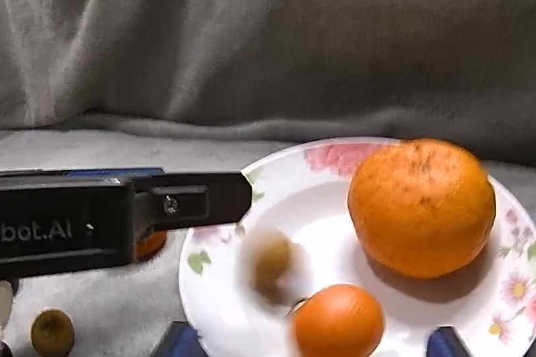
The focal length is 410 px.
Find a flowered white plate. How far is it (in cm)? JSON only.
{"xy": [493, 302], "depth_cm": 17.8}
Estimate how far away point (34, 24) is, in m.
0.307
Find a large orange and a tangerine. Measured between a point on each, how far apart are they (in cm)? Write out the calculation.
Large orange: pixel (419, 200), depth ≈ 17.5 cm
Tangerine: pixel (337, 326), depth ≈ 13.6 cm
Gap in the image plane ≈ 5.9 cm
Depth gap = 17.5 - 13.6 = 3.9 cm
Straight-line distance = √(gap in the image plane² + depth gap²) = √(5.9² + 3.9²) = 7.1 cm
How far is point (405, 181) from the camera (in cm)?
18.1
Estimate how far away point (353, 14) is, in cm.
24.6
